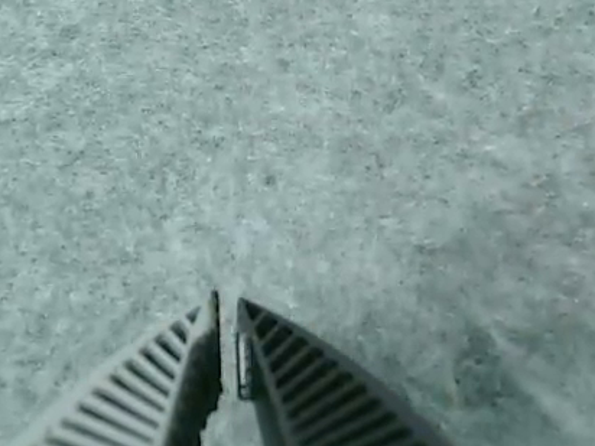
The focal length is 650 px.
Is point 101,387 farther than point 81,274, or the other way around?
point 81,274

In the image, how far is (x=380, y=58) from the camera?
24.2 centimetres

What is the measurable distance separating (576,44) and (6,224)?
0.706 feet

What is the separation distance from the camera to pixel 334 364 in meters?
0.11

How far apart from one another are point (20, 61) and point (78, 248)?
8.0 centimetres

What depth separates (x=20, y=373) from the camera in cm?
18.4

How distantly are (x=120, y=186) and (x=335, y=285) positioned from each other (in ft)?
0.25

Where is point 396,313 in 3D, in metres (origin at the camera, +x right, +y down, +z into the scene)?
(0.030, 0.028, 0.198)

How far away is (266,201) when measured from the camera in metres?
0.21

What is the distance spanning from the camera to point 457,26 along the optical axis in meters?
0.25

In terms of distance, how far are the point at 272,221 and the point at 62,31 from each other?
109 mm

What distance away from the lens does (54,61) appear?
23.2cm

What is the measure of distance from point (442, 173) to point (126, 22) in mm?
127

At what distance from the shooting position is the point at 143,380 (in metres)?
0.10

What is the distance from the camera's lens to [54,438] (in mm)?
92

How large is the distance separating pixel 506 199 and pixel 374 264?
54mm

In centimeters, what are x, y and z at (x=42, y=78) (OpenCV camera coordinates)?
(-9.0, -5.1, 22.9)

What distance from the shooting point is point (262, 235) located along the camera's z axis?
0.668ft

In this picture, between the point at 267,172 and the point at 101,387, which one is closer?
the point at 101,387

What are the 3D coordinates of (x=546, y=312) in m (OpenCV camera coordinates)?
(0.077, 0.028, 0.203)
